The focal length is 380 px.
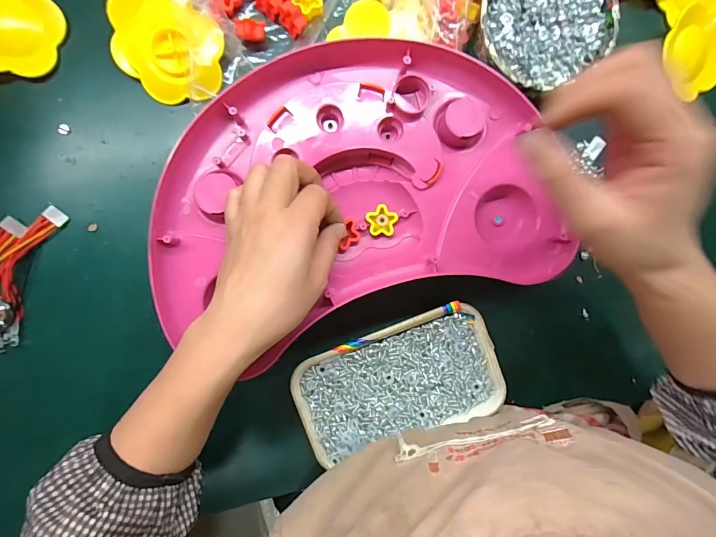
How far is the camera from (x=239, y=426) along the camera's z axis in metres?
0.36

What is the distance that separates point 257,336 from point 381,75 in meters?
0.23

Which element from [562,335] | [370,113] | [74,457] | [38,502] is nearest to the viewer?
[38,502]

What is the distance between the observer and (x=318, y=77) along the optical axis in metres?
0.32

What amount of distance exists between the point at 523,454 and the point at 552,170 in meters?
0.16

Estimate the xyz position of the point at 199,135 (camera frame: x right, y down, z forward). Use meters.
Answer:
(-0.124, -0.104, 0.297)

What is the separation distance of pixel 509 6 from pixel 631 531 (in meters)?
0.36

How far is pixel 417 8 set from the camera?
0.32 meters

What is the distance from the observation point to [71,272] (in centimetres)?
33.3

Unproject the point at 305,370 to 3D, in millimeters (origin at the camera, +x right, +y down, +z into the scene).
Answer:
(-45, 90, 331)

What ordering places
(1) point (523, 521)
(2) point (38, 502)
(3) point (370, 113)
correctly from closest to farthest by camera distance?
(1) point (523, 521), (2) point (38, 502), (3) point (370, 113)

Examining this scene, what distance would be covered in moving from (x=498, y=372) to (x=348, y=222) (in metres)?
0.19

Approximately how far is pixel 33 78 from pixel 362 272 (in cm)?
32.1

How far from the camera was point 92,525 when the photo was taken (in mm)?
207

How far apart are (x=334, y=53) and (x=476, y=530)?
0.33 metres

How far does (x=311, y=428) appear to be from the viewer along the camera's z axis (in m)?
0.33

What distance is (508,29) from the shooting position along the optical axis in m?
0.32

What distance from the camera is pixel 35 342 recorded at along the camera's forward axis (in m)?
0.33

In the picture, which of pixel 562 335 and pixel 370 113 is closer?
pixel 370 113

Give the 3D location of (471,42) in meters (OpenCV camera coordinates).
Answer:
(0.103, -0.204, 0.342)

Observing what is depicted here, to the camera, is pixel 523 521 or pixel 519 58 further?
pixel 519 58

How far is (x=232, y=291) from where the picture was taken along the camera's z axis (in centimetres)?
24.8

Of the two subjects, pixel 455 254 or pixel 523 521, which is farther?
pixel 455 254
